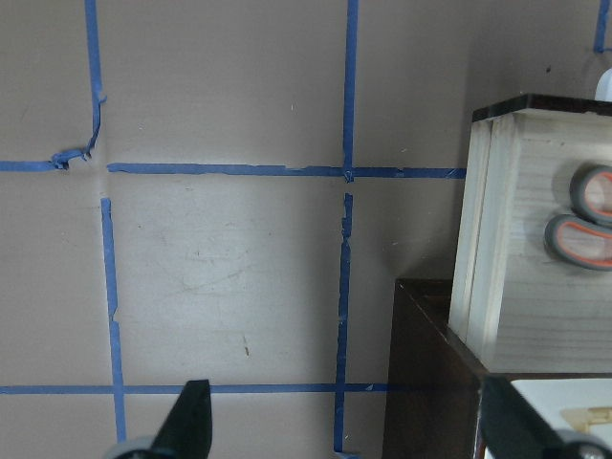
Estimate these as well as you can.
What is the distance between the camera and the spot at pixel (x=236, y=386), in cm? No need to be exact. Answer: Around 48 centimeters
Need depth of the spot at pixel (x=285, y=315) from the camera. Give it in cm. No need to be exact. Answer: Around 47 centimeters
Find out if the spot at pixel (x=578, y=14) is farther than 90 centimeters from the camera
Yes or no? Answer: No
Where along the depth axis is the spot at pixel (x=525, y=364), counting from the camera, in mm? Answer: Around 357 millimeters
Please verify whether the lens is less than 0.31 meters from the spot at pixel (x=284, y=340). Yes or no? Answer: No
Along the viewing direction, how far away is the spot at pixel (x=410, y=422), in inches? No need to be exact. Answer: Around 16 inches
